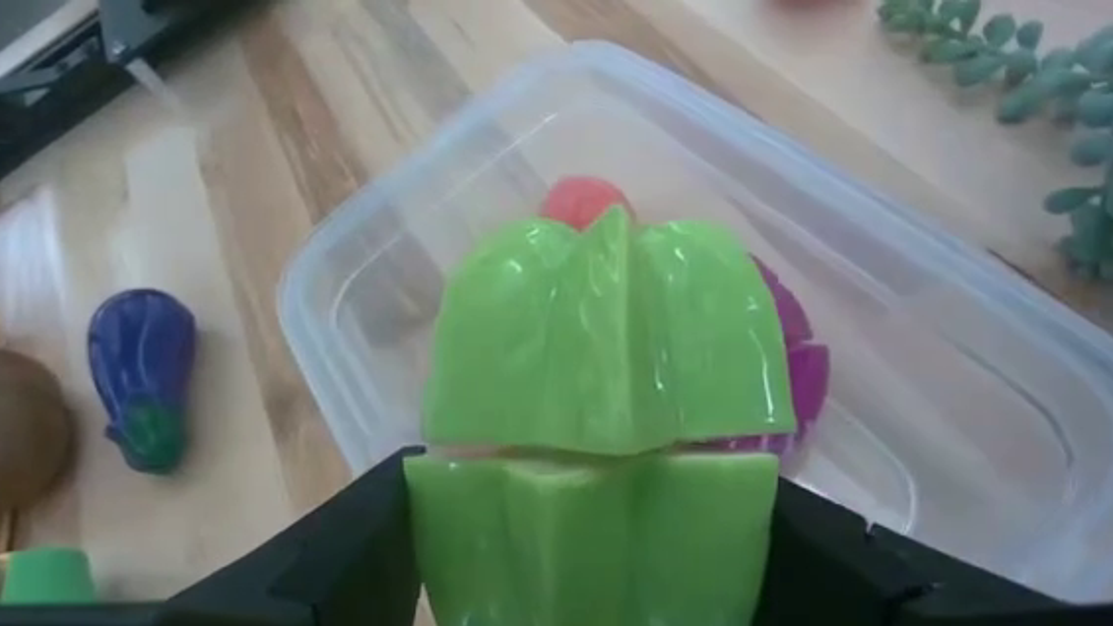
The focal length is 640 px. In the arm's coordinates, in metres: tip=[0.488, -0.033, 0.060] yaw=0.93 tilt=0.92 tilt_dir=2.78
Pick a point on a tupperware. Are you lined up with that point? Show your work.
Tupperware: at (964, 443)
Going straight down, the gripper lands at: (559, 465)
Offset right in the image ~ 0.082 m
Offset up in the image ~ 0.019 m
Image right, in the arm's axes = (cos(yaw), sin(yaw)) = (cos(0.93), sin(0.93)) = (0.598, 0.802)
Image up, in the arm's axes = (-sin(yaw), cos(yaw)) = (-0.802, 0.598)
Move = offset right * image right + offset up * image up = 0.082 * (0.598, 0.802) + 0.019 * (-0.802, 0.598) = (0.034, 0.077) m
Target = tip + move = (0.488, -0.033) + (0.034, 0.077) = (0.522, 0.044) m
Distance to move = sqrt(0.034**2 + 0.077**2) = 0.084 m
Lined up (within 0.02 m)? 0.084 >= 0.02, so no
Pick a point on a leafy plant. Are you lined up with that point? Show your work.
Leafy plant: at (1066, 81)
Going straight down, the gripper lands at: (559, 465)
Offset right in the image ~ 0.130 m
Offset up in the image ~ 0.110 m
Image right, in the arm's axes = (cos(yaw), sin(yaw)) = (cos(0.93), sin(0.93)) = (0.598, 0.802)
Image up, in the arm's axes = (-sin(yaw), cos(yaw)) = (-0.802, 0.598)
Move = offset right * image right + offset up * image up = 0.130 * (0.598, 0.802) + 0.110 * (-0.802, 0.598) = (-0.010, 0.170) m
Target = tip + move = (0.488, -0.033) + (-0.010, 0.170) = (0.478, 0.137) m
Distance to move = sqrt((-0.010)**2 + 0.170**2) = 0.170 m
Lined up (within 0.02 m)? 0.170 >= 0.02, so no
